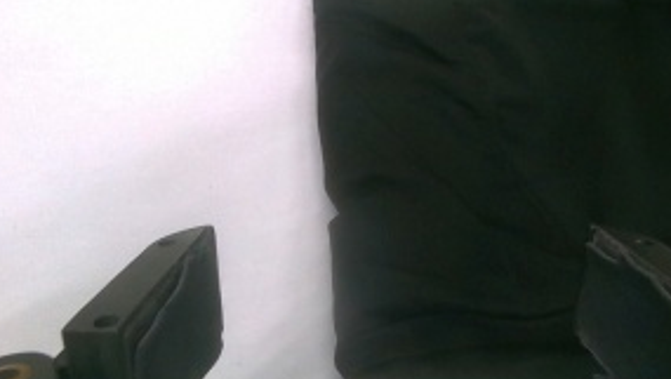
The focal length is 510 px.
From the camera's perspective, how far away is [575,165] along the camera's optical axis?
197 mm

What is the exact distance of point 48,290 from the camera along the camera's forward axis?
148 millimetres

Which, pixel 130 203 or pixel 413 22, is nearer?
pixel 130 203

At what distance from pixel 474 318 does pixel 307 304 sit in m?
0.051

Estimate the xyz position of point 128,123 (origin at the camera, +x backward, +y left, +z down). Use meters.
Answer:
(-0.188, 0.075, -0.023)

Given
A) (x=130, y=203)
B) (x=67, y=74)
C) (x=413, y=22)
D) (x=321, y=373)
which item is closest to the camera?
(x=321, y=373)

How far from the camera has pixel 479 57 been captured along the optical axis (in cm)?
22.3

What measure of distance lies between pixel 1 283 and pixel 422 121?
0.495 ft

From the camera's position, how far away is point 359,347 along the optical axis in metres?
0.142

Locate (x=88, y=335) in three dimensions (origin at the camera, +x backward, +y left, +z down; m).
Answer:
(-0.063, 0.031, 0.018)

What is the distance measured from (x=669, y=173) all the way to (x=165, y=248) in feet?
0.642

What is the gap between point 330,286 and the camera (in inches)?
6.20

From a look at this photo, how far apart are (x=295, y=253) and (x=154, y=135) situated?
69mm

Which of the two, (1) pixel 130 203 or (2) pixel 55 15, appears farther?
(2) pixel 55 15

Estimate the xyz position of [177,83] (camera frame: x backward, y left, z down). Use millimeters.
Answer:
(-202, 61, -41)

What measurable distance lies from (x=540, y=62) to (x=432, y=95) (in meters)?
0.055

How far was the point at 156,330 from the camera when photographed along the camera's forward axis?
70 millimetres

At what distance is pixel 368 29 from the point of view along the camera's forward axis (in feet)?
0.739

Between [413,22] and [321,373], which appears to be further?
[413,22]

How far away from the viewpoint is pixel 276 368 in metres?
0.141

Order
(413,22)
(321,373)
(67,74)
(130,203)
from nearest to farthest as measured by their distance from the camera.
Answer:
(321,373) < (130,203) < (67,74) < (413,22)

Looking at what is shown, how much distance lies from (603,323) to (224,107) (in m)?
0.152

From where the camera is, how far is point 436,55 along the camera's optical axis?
220mm
